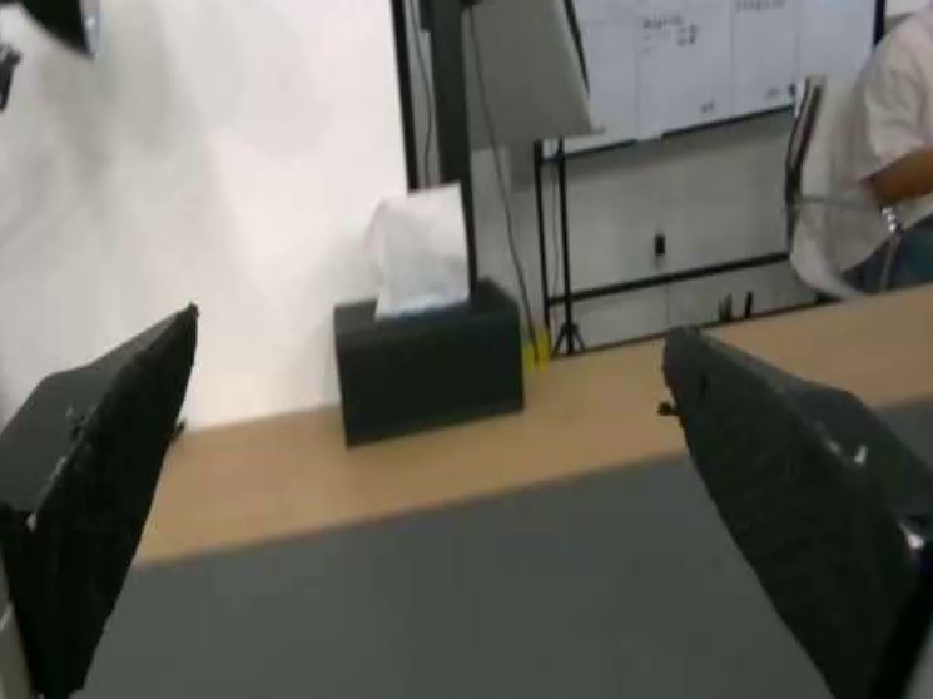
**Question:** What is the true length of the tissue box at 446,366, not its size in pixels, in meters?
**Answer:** 0.196m.

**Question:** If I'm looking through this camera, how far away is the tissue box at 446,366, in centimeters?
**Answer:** 66.0cm.

